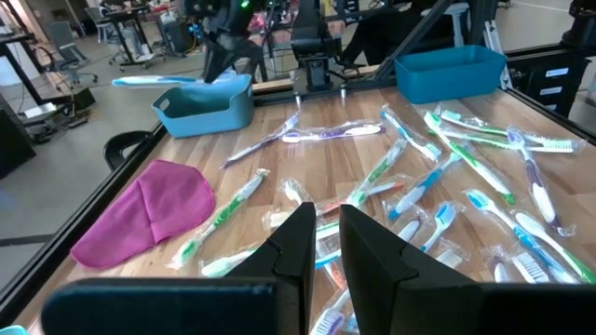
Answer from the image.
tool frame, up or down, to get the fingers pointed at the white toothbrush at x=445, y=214 Down.
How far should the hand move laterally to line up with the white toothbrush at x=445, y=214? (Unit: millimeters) 154 millimeters right.
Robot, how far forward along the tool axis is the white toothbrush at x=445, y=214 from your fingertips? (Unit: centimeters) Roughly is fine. 21 centimeters.
